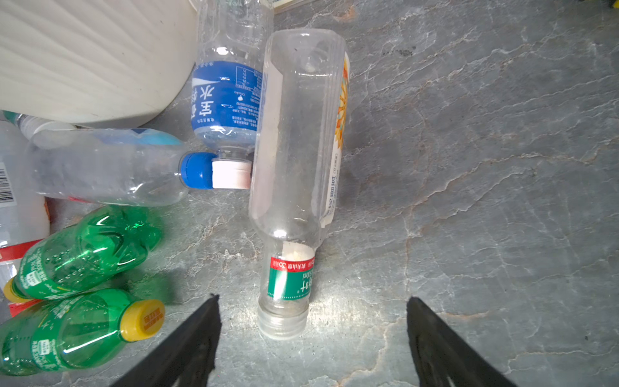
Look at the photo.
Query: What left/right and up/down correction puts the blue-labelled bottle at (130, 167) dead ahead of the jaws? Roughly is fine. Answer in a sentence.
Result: Slide 14 centimetres left and 2 centimetres up.
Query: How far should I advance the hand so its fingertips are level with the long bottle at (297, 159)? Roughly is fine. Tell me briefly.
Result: Still 8 centimetres.
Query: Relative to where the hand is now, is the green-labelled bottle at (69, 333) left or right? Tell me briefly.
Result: The green-labelled bottle at (69, 333)? left.
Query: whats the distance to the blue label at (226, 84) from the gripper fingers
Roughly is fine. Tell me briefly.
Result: Something like 15 centimetres.
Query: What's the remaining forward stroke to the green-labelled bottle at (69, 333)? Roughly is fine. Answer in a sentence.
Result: The green-labelled bottle at (69, 333) is 5 centimetres ahead.
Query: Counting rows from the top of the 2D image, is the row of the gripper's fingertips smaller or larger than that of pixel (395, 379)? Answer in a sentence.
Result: The row number is smaller for the gripper's fingertips.
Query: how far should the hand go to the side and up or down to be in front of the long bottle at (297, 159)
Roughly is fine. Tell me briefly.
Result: Just 1 centimetre left and 4 centimetres up.
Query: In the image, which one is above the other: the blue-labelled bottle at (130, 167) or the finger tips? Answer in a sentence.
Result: In the image, the blue-labelled bottle at (130, 167) is above the finger tips.
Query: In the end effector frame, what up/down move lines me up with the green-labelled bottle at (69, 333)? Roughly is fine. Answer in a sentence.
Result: That's 10 centimetres down, gripper frame.
